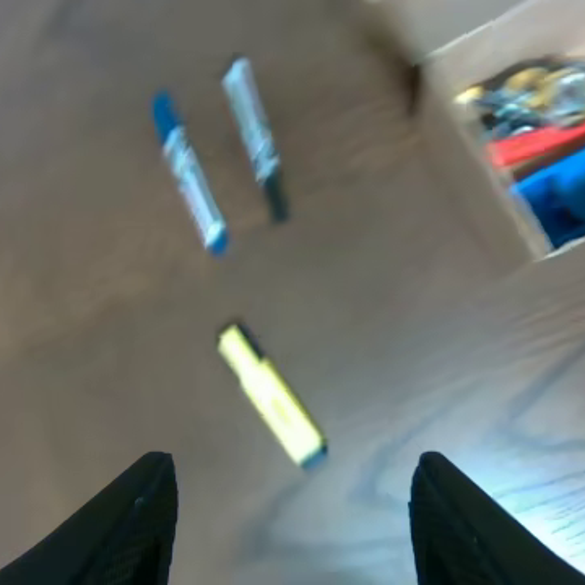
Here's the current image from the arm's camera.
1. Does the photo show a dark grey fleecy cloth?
No
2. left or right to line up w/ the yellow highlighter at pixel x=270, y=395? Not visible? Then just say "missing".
Left
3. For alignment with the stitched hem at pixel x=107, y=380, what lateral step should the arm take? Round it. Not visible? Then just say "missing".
missing
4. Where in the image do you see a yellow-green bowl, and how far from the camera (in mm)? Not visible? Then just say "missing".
missing
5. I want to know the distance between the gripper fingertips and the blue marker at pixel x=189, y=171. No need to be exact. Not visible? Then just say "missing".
Roughly 369 millimeters
